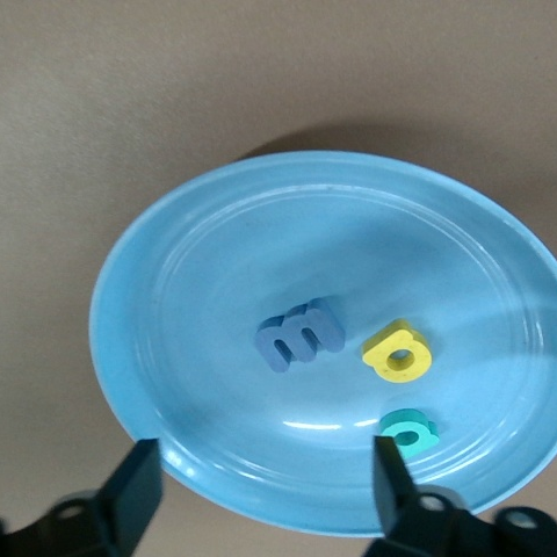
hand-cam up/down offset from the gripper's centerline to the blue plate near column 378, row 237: 7.9 centimetres up
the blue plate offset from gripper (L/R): 4.1 centimetres to the right
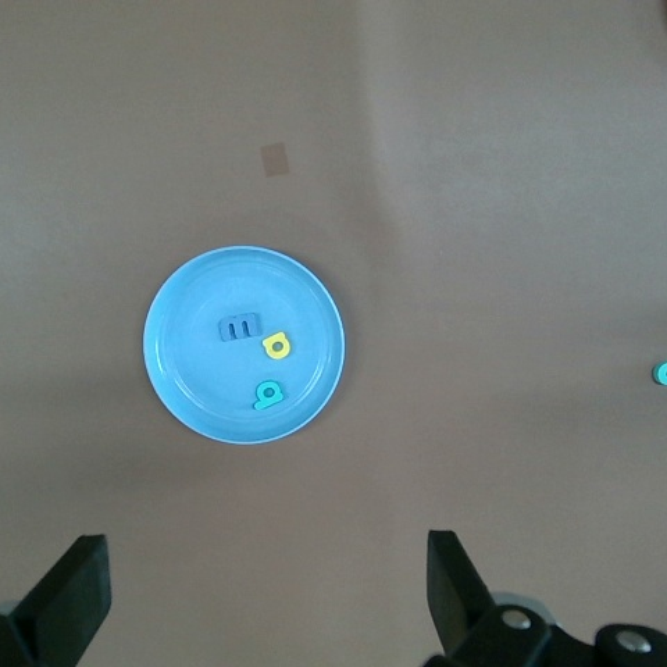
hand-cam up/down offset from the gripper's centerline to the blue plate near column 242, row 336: 3.1 centimetres up
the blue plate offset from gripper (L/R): 5.4 centimetres to the left
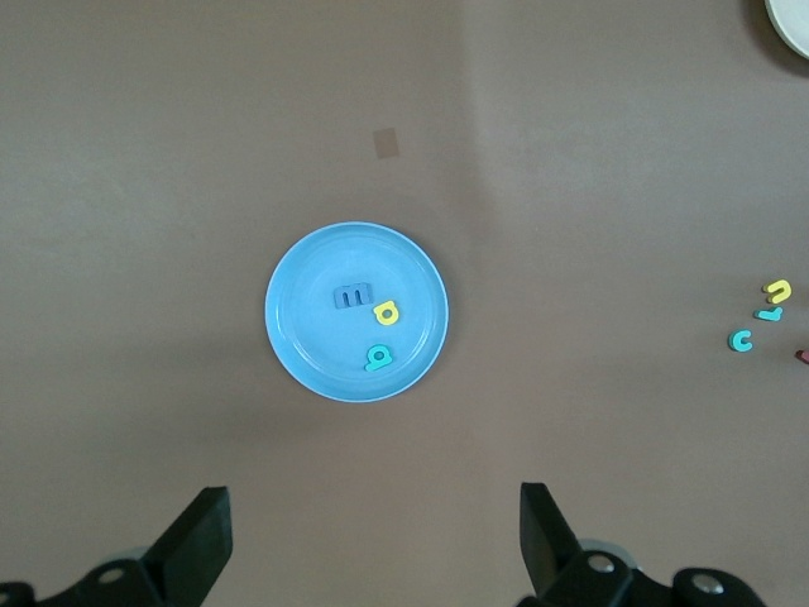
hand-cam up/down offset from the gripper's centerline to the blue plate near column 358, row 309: 2.8 centimetres up
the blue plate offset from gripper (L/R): 4.6 centimetres to the left
